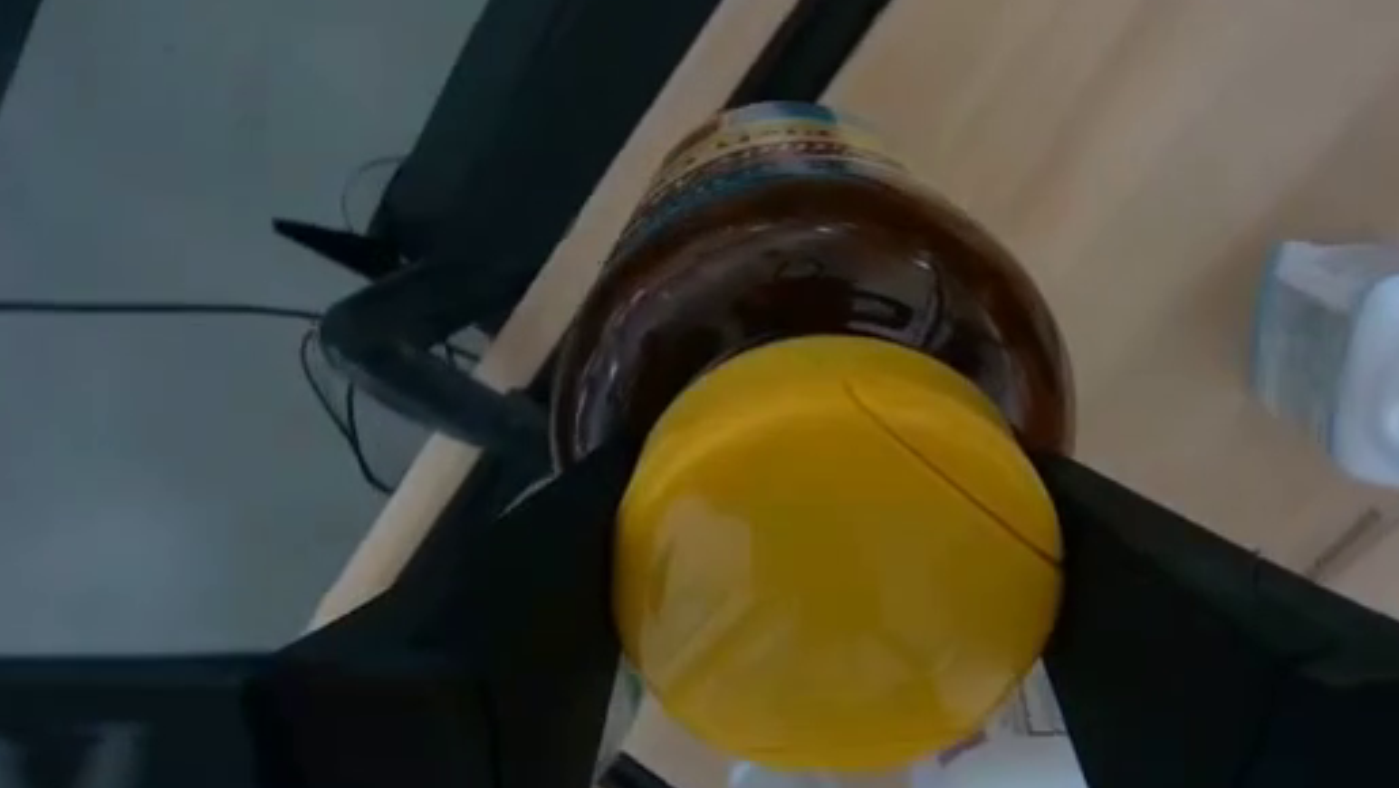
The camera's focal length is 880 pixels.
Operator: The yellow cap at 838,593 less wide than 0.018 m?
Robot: No
